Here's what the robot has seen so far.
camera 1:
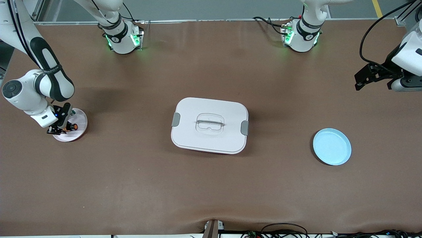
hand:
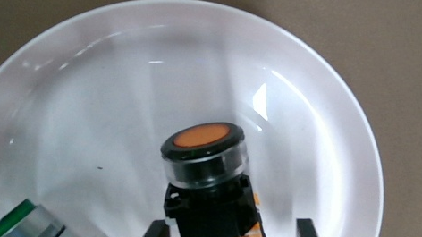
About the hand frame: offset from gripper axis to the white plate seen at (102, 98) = 5.5 cm to the left and 6.5 cm up
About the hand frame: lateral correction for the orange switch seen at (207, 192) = 0.8 cm to the left
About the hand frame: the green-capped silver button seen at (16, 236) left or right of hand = Left
